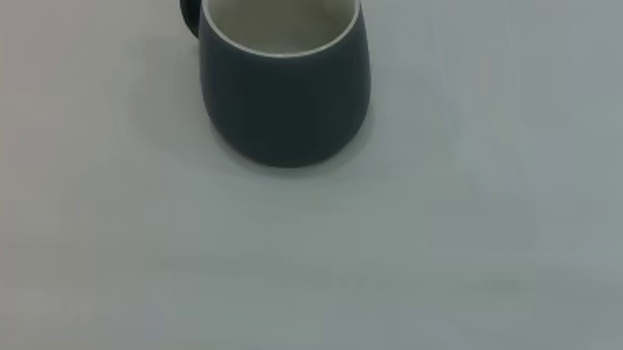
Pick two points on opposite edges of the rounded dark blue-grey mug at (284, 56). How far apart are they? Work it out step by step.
True size ≈ 9.1 cm
Opposite edges: (200, 71), (367, 43)
Apparent size = sqrt((367 - 200)^2 + (71 - 43)^2) = 169 px
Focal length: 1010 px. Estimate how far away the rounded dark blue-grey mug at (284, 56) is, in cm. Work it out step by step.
Distance from the camera = focal length * true size / apparent size = 1010 * 9.1 / 169 = 54.4 cm
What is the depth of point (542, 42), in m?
0.635
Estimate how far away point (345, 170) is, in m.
0.576
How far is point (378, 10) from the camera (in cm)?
63.8
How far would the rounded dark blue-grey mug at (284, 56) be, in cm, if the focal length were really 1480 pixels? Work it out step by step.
Distance from the camera = focal length * true size / apparent size = 1480 * 9.1 / 169 = 79.7 cm
